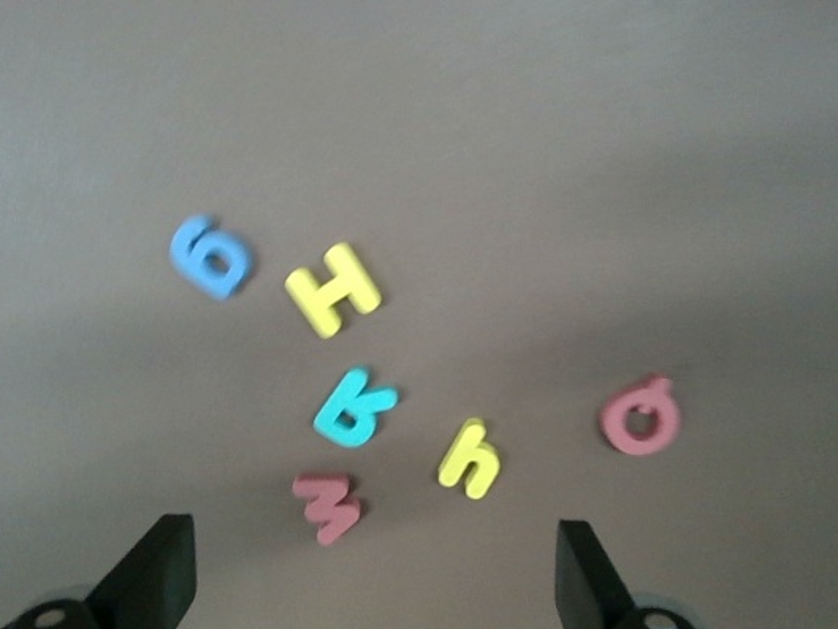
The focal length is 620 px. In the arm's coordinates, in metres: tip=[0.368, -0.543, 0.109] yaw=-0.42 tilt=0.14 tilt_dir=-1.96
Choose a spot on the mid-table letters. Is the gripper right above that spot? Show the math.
Mid-table letters: pixel (346, 407)
Going straight down, the gripper lands at: (390, 400)
Error right in the picture: about -0.020 m
Error up in the picture: about -0.004 m
Picture right, in the arm's axes = (cos(yaw), sin(yaw)) = (cos(-0.42), sin(-0.42)) = (0.913, -0.408)
Picture up, in the arm's axes = (-sin(yaw), cos(yaw)) = (0.408, 0.913)
Move = error right * picture right + error up * picture up = -0.020 * (0.913, -0.408) + (-0.004) * (0.408, 0.913) = (-0.020, 0.005) m
New position = tip + move = (0.368, -0.543) + (-0.020, 0.005) = (0.348, -0.538) m
Distance to move = sqrt((-0.020)^2 + 0.005^2) = 0.021 m
Lined up (within 0.02 m)? 0.021 >= 0.02, so no
